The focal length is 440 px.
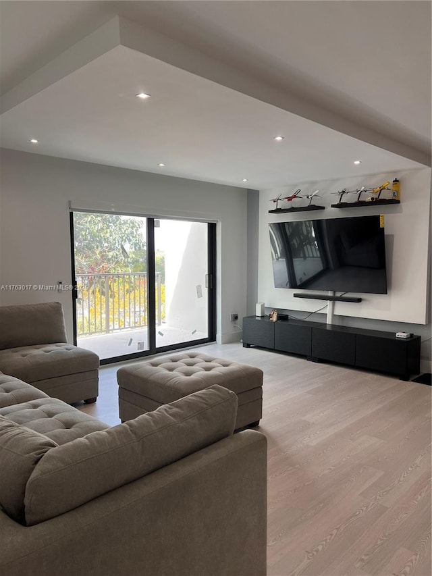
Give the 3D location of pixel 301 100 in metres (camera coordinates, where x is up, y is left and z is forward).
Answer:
(1.32, -0.60, 3.09)

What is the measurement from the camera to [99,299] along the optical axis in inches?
206

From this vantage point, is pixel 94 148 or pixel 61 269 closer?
pixel 94 148

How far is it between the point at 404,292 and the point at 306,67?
322cm

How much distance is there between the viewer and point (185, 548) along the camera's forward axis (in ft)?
4.52

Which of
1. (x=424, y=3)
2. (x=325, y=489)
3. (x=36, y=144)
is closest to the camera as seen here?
(x=424, y=3)

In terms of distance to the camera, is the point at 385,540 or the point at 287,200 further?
the point at 287,200

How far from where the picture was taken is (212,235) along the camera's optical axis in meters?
6.51

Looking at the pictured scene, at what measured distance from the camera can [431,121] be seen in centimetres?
362

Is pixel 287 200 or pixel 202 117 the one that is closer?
pixel 202 117

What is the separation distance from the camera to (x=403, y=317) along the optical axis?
5.10 meters

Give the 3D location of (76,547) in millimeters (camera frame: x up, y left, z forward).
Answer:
(-666, 357, 1125)

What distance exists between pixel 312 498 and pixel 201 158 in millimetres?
3183

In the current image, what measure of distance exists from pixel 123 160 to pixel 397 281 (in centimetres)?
336

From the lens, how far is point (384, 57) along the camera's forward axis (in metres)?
2.50

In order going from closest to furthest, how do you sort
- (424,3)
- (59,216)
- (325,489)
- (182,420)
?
(182,420) < (424,3) < (325,489) < (59,216)

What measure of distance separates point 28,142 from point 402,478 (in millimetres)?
3855

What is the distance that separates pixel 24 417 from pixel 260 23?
7.63 feet

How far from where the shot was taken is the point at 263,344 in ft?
19.8

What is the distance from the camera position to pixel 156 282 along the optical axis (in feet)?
18.8

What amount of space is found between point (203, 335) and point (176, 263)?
1230 millimetres

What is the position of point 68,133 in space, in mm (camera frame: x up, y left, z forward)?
(1225, 1169, 3477)

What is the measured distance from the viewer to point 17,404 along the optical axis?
99.6 inches
